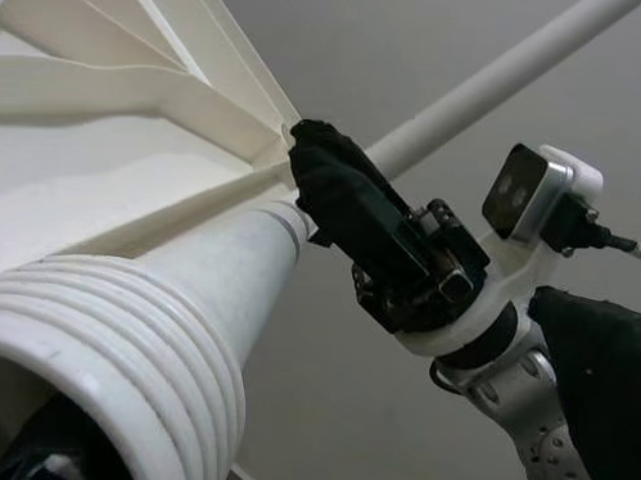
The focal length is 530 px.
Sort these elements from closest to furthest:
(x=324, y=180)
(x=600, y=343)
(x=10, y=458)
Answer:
(x=10, y=458) < (x=600, y=343) < (x=324, y=180)

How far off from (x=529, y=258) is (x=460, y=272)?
0.131ft

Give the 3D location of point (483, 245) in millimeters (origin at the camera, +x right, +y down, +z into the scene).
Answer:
(76, 3, 242)

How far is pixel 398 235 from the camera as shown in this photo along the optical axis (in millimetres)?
200

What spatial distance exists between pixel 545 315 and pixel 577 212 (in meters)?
0.137

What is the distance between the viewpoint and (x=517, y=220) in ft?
0.734

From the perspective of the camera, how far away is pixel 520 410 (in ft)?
0.824

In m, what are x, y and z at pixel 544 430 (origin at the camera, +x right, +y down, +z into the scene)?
(0.113, 0.096, 0.256)

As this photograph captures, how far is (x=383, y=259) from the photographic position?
8.01 inches

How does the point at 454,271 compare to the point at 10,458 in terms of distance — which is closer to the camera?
the point at 10,458

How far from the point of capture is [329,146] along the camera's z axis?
0.214 m

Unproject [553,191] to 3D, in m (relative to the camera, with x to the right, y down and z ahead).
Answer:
(0.097, -0.020, 0.215)

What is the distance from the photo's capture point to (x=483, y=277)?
22.3cm

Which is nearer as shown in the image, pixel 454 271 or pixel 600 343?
pixel 600 343

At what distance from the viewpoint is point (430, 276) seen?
0.688 feet

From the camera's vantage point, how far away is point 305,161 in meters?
0.200

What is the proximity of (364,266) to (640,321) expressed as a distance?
0.133 m

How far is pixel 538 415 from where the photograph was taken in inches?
9.92

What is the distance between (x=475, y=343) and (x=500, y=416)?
0.050m

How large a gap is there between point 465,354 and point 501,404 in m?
0.037

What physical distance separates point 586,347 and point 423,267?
0.403 ft

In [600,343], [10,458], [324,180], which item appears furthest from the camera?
[324,180]
